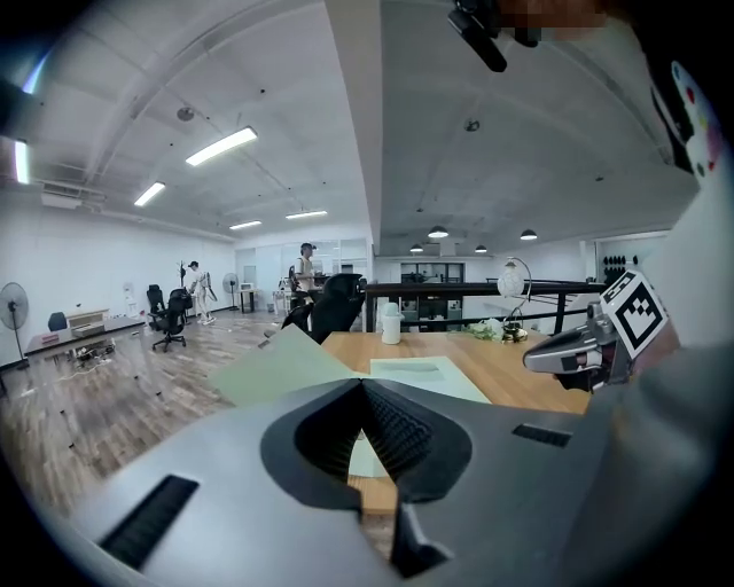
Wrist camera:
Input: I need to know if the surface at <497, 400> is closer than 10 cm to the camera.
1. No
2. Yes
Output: 1
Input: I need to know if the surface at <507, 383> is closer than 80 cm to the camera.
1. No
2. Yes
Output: 2
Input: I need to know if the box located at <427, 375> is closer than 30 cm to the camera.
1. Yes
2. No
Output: 2
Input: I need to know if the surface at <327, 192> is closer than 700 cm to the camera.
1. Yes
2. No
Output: 1
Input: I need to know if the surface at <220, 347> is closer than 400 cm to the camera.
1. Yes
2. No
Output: 1
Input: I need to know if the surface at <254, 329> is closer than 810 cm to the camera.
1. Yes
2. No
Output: 1
